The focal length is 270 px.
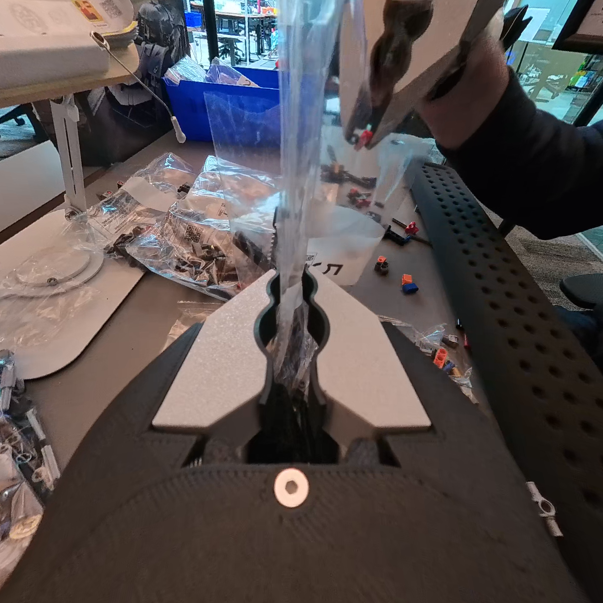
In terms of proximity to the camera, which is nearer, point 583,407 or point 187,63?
point 583,407

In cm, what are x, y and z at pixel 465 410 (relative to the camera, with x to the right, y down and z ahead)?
(4.0, 2.6, 6.8)

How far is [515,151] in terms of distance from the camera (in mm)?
303

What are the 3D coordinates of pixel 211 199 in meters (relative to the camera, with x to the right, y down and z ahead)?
(-0.105, -0.120, 0.316)

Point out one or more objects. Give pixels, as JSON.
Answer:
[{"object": "clear crinkly plastic bag", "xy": [303, 119]}]

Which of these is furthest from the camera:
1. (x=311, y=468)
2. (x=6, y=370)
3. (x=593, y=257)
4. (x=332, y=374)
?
(x=593, y=257)

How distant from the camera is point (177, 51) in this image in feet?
1.879

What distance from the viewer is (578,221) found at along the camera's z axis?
0.365 metres

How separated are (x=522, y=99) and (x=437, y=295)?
20.9cm

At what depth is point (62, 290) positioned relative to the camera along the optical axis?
0.823ft

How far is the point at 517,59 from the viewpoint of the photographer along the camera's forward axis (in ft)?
12.382

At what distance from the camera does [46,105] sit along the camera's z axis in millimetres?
374

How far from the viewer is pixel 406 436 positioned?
0.063 m

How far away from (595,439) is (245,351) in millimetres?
250

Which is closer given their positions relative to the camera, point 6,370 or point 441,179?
point 6,370

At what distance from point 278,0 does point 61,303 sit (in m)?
0.288

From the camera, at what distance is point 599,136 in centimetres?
32.1
